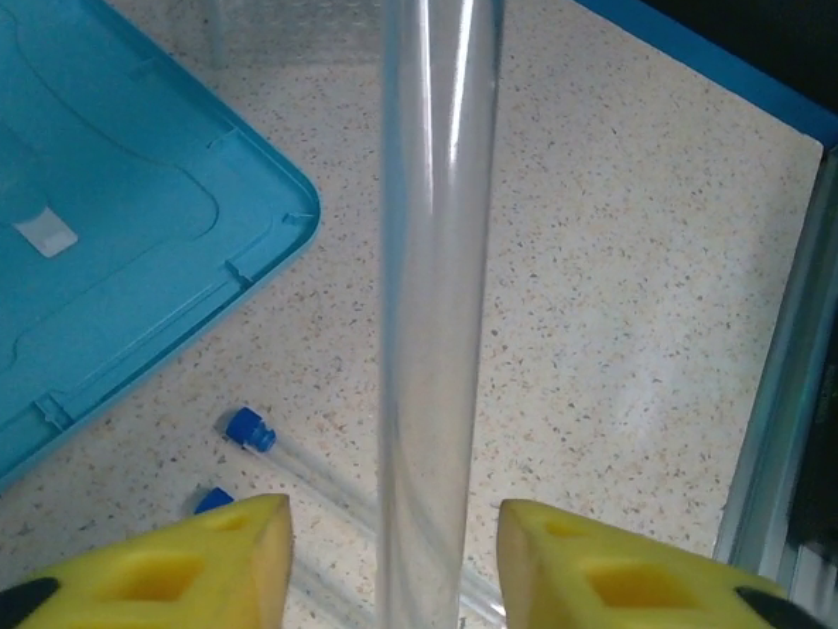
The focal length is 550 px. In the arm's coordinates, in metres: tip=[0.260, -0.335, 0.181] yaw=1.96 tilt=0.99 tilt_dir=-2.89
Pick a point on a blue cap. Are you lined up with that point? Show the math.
Blue cap: at (246, 428)
Going straight down, the gripper lands at: (312, 587)
Gap right in the image ≈ -0.036 m
Gap up in the image ≈ 0.065 m
Image right, in the arm's axes = (cos(yaw), sin(yaw)) = (cos(1.96), sin(1.96)) = (-0.379, 0.925)
Image up, in the arm's axes = (-sin(yaw), cos(yaw)) = (-0.925, -0.379)
Move = gap right · image right + gap up · image up = -0.036 · (-0.379, 0.925) + 0.065 · (-0.925, -0.379) = (-0.046, -0.058) m
Target = tip + move = (0.260, -0.335) + (-0.046, -0.058) = (0.214, -0.393) m
Length of the move = √((-0.046)² + (-0.058)²) = 0.074 m
Lined up (within 0.02 m)? 0.074 ≥ 0.02, so no
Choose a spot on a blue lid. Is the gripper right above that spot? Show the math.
Blue lid: at (113, 209)
Going straight down, the gripper lands at: (312, 587)
Gap right in the image ≈ -0.121 m
Gap up in the image ≈ 0.179 m
Image right, in the arm's axes = (cos(yaw), sin(yaw)) = (cos(1.96), sin(1.96)) = (-0.379, 0.925)
Image up, in the arm's axes = (-sin(yaw), cos(yaw)) = (-0.925, -0.379)
Move = gap right · image right + gap up · image up = -0.121 · (-0.379, 0.925) + 0.179 · (-0.925, -0.379) = (-0.120, -0.180) m
Target = tip + move = (0.260, -0.335) + (-0.120, -0.180) = (0.140, -0.515) m
Length of the move = √((-0.120)² + (-0.180)²) = 0.216 m
Lined up (within 0.02 m)? 0.216 ≥ 0.02, so no
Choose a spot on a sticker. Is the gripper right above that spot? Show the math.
Sticker: at (44, 231)
Going straight down, the gripper lands at: (312, 587)
Gap right in the image ≈ -0.151 m
Gap up in the image ≈ 0.160 m
Image right, in the arm's axes = (cos(yaw), sin(yaw)) = (cos(1.96), sin(1.96)) = (-0.379, 0.925)
Image up, in the arm's axes = (-sin(yaw), cos(yaw)) = (-0.925, -0.379)
Move = gap right · image right + gap up · image up = -0.151 · (-0.379, 0.925) + 0.160 · (-0.925, -0.379) = (-0.091, -0.200) m
Target = tip + move = (0.260, -0.335) + (-0.091, -0.200) = (0.169, -0.535) m
Length of the move = √((-0.091)² + (-0.200)²) = 0.220 m
Lined up (within 0.02 m)? 0.220 ≥ 0.02, so no
